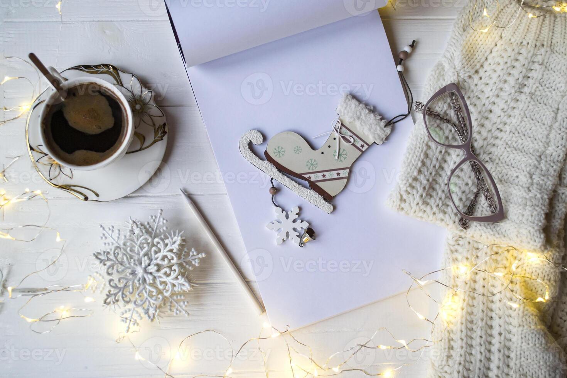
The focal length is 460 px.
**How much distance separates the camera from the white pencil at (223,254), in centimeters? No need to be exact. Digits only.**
48

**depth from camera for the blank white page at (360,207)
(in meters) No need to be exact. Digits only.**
0.48

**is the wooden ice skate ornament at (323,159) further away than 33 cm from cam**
Yes

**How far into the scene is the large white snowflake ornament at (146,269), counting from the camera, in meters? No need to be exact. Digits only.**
0.45

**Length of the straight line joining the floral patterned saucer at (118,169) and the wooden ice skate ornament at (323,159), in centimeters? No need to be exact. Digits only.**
21

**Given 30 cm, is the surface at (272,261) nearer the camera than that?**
No

